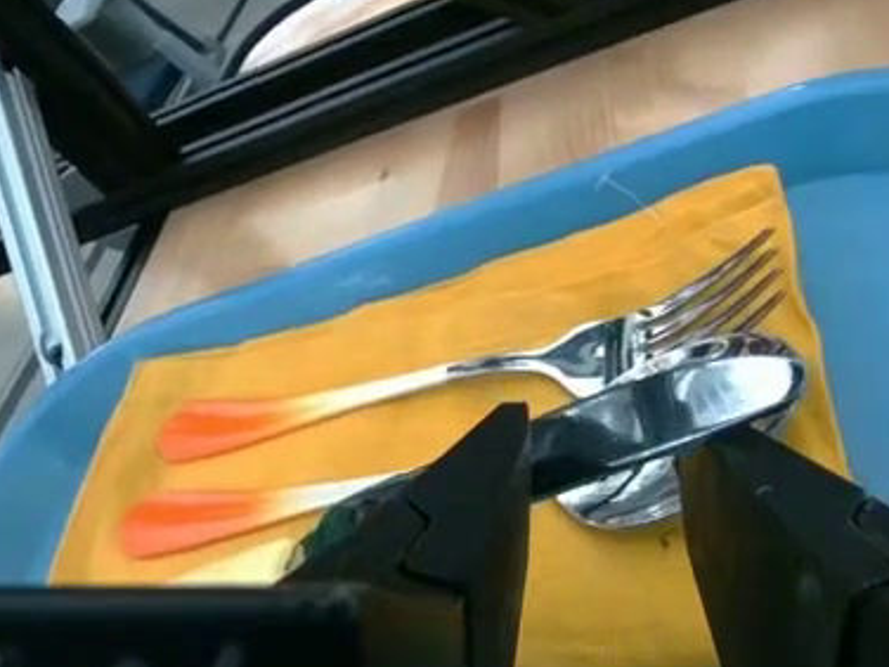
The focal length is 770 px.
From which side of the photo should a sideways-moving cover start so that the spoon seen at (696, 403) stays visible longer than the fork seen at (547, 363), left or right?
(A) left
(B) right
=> (A)
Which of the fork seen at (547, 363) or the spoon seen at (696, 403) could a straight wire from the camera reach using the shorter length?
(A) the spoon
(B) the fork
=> (A)
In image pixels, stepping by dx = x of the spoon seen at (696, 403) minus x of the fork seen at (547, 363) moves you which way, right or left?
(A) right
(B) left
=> (A)
